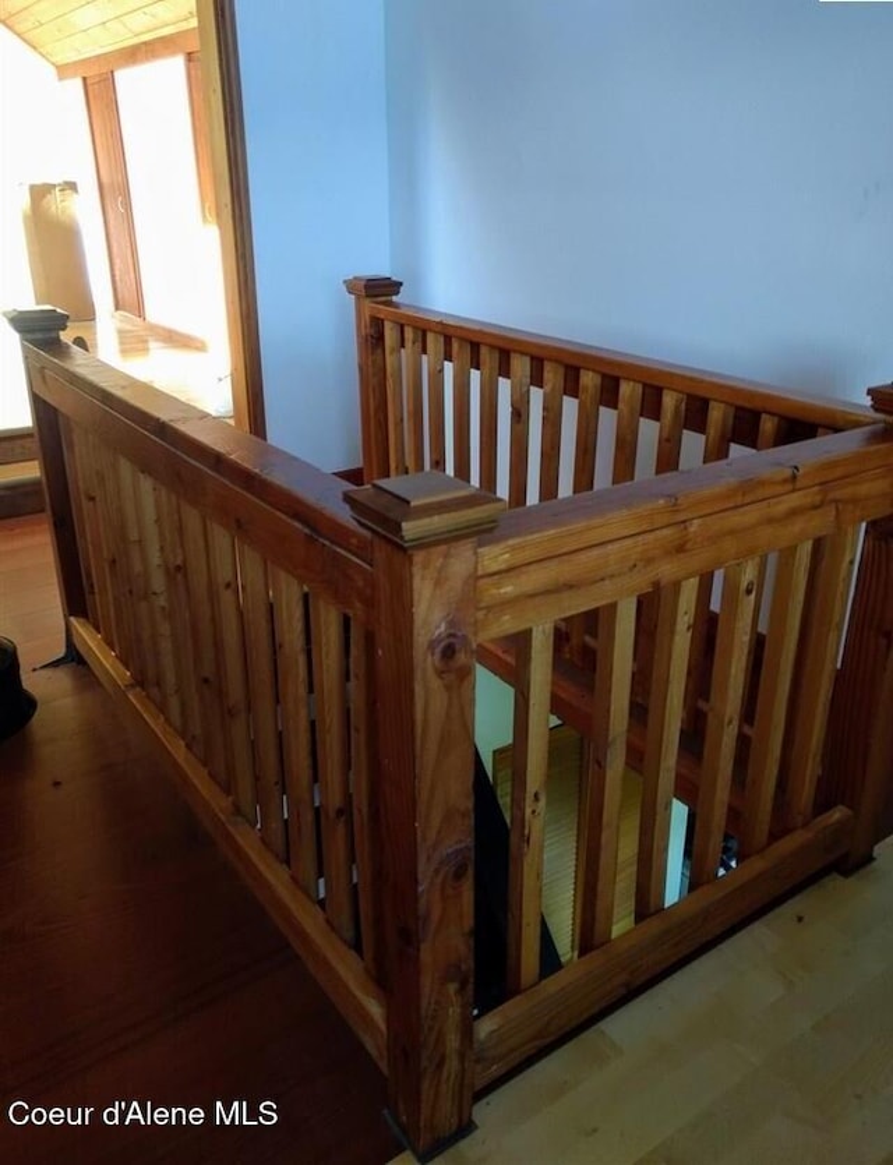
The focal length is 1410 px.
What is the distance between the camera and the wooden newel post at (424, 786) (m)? Roughly 2.00 m.
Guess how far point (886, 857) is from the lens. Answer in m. I'd say 2.79 m.
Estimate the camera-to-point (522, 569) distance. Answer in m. Looks like 2.00 m.
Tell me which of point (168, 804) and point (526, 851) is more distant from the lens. The more distant is point (168, 804).
